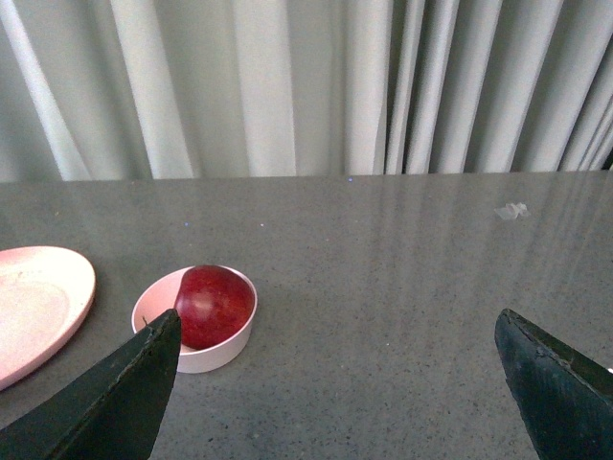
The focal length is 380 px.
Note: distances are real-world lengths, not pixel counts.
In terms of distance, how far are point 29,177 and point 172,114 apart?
0.350m

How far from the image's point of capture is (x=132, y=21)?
1.865 feet

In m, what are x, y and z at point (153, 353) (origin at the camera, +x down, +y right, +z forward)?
(0.026, -0.034, 0.083)

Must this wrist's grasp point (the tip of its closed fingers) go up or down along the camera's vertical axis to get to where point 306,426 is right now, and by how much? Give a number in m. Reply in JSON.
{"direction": "down", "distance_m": 0.138}

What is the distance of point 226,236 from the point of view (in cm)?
56.5

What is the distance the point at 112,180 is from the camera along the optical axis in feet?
2.431

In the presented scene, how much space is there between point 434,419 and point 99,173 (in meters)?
0.711

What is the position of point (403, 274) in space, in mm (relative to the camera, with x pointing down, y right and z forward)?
(51, 123, 485)

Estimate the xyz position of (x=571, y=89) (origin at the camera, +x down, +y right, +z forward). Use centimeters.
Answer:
(-24.1, 44.0, 62.8)

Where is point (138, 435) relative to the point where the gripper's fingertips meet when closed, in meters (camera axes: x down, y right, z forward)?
(0.020, -0.044, -0.020)

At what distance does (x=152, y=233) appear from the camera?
0.575m

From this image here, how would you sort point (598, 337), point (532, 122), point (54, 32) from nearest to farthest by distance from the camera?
point (598, 337) < point (54, 32) < point (532, 122)

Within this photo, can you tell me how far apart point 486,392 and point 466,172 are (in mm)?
510

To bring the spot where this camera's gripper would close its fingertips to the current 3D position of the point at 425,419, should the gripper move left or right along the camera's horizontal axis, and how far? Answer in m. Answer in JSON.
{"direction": "right", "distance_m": 0.093}

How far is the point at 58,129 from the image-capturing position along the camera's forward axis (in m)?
0.671

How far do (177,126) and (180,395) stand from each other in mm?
484

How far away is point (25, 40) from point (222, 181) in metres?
0.364

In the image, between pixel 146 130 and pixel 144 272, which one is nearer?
pixel 144 272

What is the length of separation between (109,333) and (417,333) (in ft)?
1.072

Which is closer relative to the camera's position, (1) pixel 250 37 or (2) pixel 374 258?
(2) pixel 374 258

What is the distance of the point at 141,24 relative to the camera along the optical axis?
22.43 inches

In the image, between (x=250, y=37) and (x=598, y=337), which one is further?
(x=250, y=37)

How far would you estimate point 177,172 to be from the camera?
0.736 meters

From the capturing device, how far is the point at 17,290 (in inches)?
17.99

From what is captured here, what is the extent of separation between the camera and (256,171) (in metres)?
0.744

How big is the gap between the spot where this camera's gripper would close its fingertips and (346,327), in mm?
322

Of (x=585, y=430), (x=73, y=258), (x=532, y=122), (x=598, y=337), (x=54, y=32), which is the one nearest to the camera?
(x=585, y=430)
